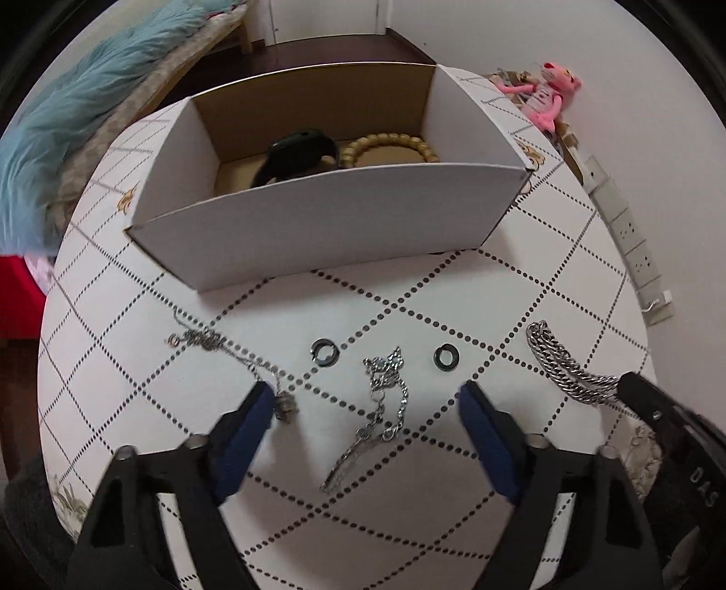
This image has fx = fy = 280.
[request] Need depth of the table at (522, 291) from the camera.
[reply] about 15.4 cm
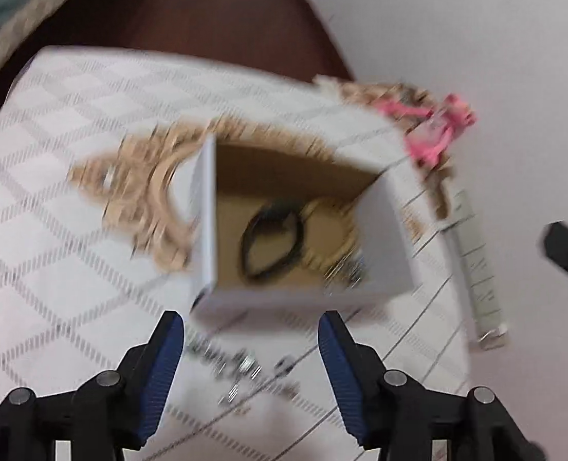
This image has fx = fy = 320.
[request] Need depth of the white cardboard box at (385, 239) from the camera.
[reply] about 29.3 cm
